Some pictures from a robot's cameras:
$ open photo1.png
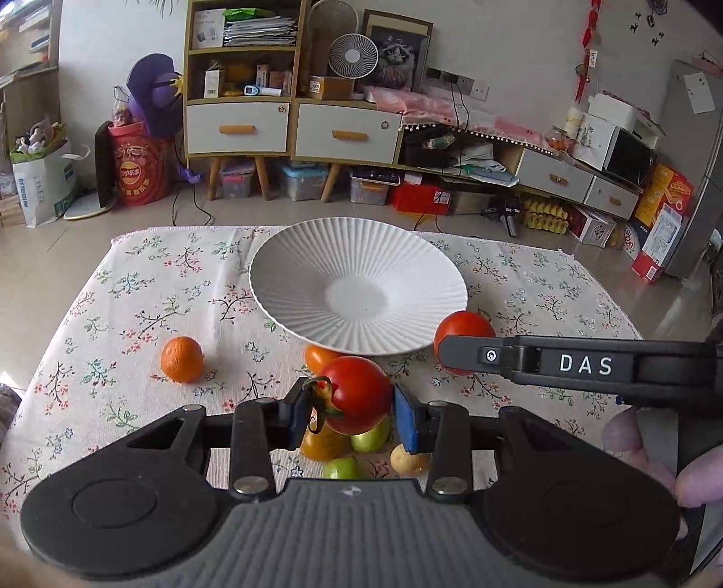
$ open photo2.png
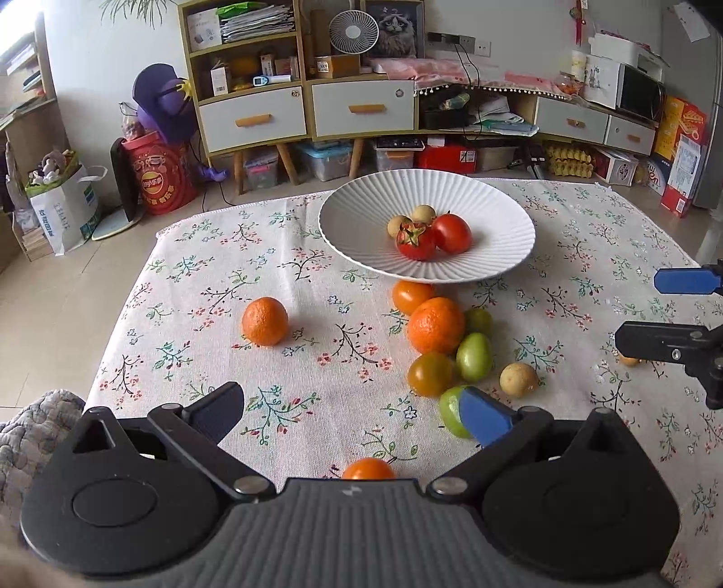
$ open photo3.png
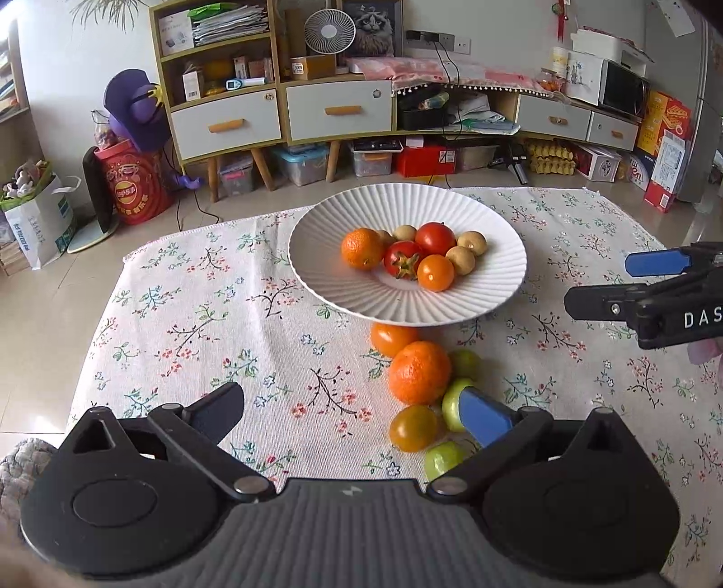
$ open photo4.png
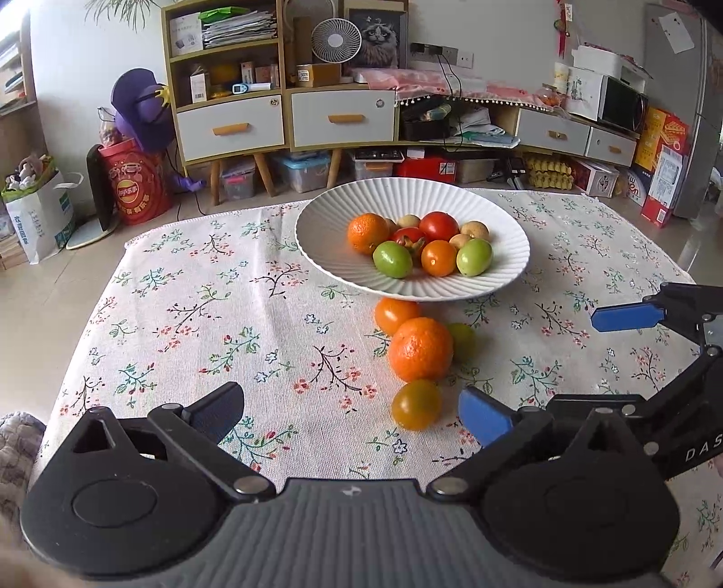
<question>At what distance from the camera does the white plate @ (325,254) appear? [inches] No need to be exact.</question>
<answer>That's 11in.</answer>
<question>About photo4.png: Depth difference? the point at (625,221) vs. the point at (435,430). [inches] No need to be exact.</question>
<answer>It's 9in deeper.</answer>
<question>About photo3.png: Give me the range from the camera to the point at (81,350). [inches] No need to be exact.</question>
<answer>That's 28in.</answer>
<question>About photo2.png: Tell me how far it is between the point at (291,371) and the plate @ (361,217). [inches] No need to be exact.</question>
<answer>I get 7in.</answer>
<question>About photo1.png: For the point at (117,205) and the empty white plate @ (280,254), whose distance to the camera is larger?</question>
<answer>The point at (117,205) is the more distant one.</answer>
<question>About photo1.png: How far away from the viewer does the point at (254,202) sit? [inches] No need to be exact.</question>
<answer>Depth: 47in.</answer>
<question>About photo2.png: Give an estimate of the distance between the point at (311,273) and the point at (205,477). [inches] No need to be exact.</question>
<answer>~10in</answer>
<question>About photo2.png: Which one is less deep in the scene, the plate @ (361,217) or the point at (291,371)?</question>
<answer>Should be the point at (291,371).</answer>
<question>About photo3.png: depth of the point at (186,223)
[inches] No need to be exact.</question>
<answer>Estimated at 42in.</answer>
